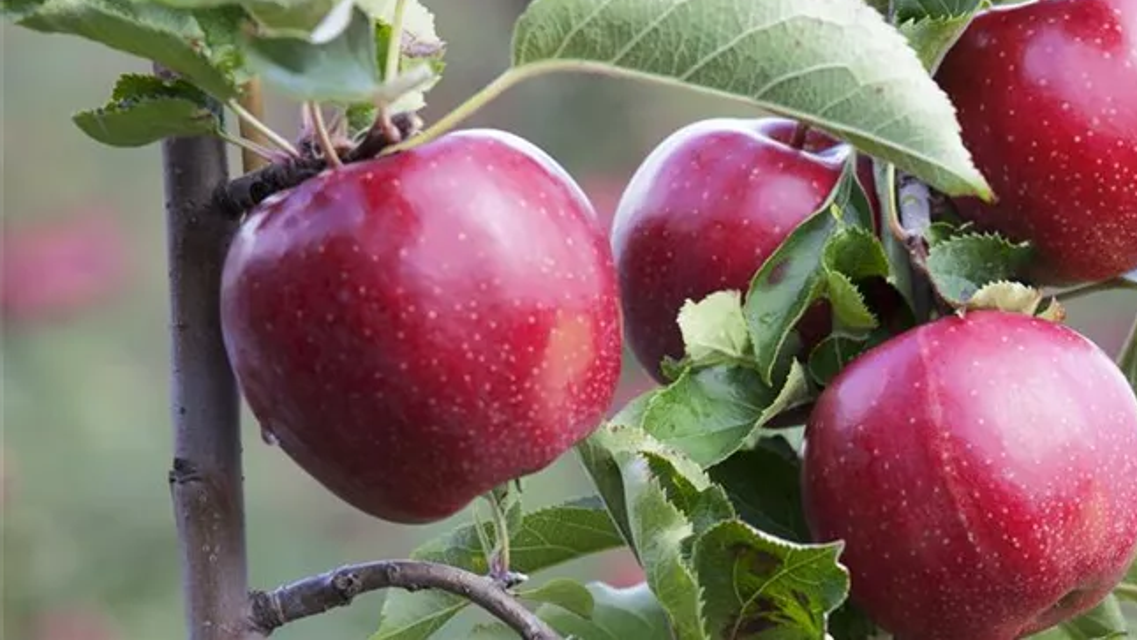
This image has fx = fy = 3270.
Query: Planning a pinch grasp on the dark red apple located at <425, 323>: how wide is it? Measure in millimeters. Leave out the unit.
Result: 76
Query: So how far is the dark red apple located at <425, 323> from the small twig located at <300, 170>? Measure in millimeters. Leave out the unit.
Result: 43
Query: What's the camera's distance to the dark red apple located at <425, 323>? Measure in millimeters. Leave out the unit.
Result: 637
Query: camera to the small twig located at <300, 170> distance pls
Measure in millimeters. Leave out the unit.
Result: 650
